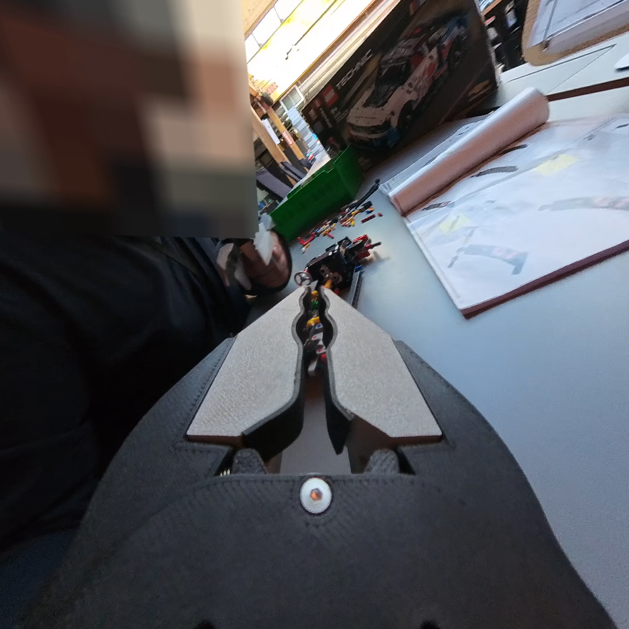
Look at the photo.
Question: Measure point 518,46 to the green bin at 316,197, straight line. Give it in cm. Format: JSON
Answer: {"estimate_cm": 333.4}

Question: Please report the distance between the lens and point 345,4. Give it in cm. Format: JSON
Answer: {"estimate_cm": 461.7}

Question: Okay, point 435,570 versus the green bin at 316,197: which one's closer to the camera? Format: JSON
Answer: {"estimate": "point 435,570"}

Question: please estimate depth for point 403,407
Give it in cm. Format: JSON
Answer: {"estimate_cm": 7.1}

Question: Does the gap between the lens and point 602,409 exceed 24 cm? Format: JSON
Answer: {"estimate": false}

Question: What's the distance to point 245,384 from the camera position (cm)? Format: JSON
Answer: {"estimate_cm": 7.8}

